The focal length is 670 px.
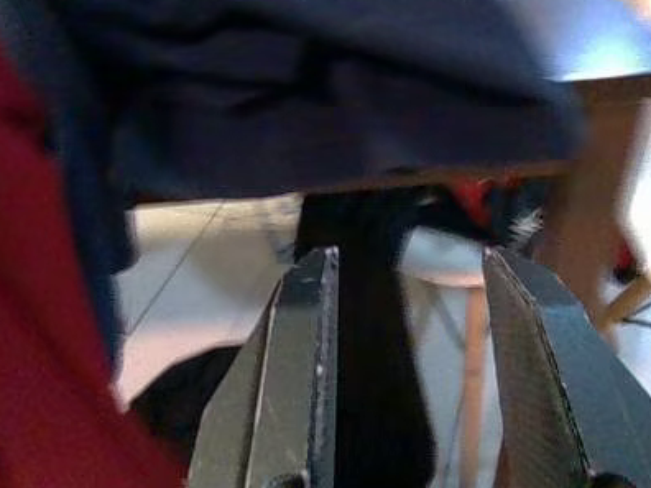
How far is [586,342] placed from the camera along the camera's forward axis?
83 mm

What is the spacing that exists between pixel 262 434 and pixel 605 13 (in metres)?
0.362

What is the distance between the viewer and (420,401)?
826 millimetres

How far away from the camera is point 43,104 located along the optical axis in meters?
0.275

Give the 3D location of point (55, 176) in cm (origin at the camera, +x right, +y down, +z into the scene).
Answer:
(-11.0, -2.8, 27.7)

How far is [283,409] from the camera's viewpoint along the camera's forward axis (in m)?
0.077

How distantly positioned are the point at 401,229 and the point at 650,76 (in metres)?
0.420

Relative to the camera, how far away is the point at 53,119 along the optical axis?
0.907ft

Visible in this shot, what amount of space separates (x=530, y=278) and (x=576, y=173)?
29.8 cm

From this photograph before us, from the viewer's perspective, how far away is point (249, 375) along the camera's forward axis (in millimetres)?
84

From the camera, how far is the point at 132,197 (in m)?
0.324

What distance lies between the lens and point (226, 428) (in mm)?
78

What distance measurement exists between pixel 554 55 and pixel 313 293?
0.920 feet

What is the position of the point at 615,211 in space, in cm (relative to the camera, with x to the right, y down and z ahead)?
(17.3, -2.0, 39.4)

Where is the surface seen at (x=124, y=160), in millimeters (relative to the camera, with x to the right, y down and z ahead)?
(-86, -36, 288)

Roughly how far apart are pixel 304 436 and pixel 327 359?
0.046ft

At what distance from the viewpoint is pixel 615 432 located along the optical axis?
0.072m

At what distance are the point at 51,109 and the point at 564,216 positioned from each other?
11.11 inches
